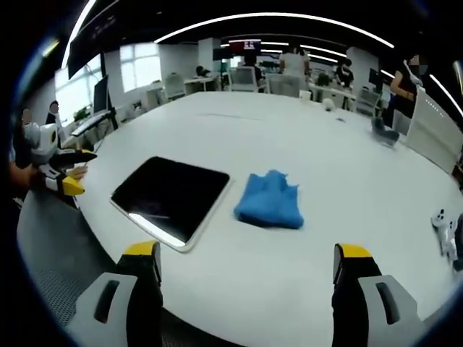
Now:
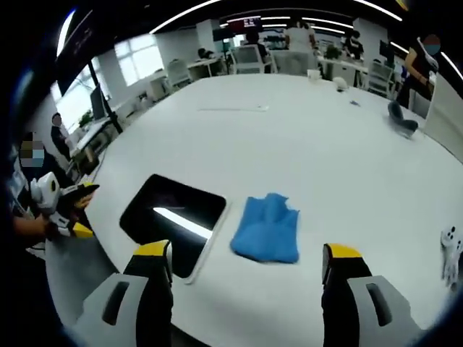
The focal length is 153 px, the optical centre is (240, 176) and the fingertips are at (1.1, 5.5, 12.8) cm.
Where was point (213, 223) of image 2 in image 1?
[216, 194]
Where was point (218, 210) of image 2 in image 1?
[221, 183]
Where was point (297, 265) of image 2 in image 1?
[302, 231]
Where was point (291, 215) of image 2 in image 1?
[291, 189]
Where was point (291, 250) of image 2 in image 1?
[296, 214]
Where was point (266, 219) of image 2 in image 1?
[269, 189]
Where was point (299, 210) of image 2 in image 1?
[298, 185]
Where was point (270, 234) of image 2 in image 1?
[274, 200]
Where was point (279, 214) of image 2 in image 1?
[281, 185]
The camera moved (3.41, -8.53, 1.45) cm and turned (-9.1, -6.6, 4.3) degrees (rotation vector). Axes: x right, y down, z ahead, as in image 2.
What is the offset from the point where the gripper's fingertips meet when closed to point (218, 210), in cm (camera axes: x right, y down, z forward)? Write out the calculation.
Match in image 1: (221, 183)
Lens distortion: small
Without the rotation = (221, 183) rotated by (9.1, 6.6, -4.3) degrees = (238, 159)
Shift in y = 159 - 210 = -51 px
Pixels from centre = 159 - 176 = -17 px
Depth = (focal length * move down - pixels from centre * move ahead) / shift = (153 * (-8.53) - (-17) * 1.45) / (-51) = (-1305.09 - (-24.65)) / (-51) = -1280.44 / (-51) = 25.1 cm
Right of the camera: about -3.8 cm
Down from the camera: about 5.7 cm
From the fingertips = (right, down, depth) - fingertips = (-3.8, 5.7, 25.1) - (1.1, 5.5, 12.8) = (-4.9, 0.2, 12.3) cm
Between the fingers? no
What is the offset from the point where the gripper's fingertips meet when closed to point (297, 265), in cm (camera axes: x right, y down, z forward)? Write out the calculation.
Match in image 1: (302, 231)
Lens distortion: too large to triangulate
Depth: about 17.9 cm
Right of the camera: about 8.1 cm
Down from the camera: about 12.7 cm
From the fingertips = (right, down, depth) - fingertips = (8.1, 12.7, 17.9) - (1.1, 5.5, 12.8) = (7.0, 7.2, 5.1) cm
Between the fingers? no
